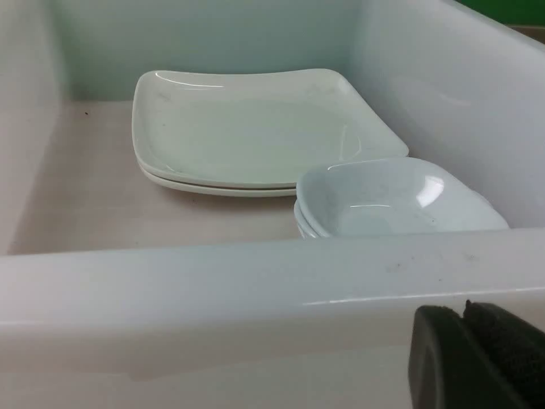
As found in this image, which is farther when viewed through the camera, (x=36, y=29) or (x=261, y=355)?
(x=36, y=29)

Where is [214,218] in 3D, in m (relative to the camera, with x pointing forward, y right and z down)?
(0.393, -0.044, 0.011)

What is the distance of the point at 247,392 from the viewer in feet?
0.45

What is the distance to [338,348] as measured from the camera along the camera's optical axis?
13.1 centimetres

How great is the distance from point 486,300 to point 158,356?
0.08 metres

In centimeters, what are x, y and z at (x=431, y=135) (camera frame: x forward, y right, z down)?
(42.9, 13.2, -5.7)

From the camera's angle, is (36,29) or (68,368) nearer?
(68,368)

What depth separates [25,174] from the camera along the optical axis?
0.42 metres

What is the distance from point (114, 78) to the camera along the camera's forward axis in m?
0.57

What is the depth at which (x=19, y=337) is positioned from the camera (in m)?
0.12

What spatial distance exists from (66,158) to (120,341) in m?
0.38

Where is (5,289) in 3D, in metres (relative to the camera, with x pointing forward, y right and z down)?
(0.122, -0.064, 0.020)

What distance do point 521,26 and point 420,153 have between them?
0.995ft

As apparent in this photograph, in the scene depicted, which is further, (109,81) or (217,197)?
(109,81)

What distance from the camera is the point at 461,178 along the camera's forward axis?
38.5 cm

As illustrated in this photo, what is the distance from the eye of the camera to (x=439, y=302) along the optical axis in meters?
0.12

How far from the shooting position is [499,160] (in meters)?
0.34

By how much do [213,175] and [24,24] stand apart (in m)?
0.22

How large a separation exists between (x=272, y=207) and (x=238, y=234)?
0.04 metres

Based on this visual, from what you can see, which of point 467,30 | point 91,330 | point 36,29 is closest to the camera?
point 91,330

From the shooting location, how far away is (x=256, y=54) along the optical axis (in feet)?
1.90

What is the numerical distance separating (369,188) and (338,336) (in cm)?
24.6

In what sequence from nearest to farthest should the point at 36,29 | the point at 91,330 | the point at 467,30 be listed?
the point at 91,330 → the point at 467,30 → the point at 36,29
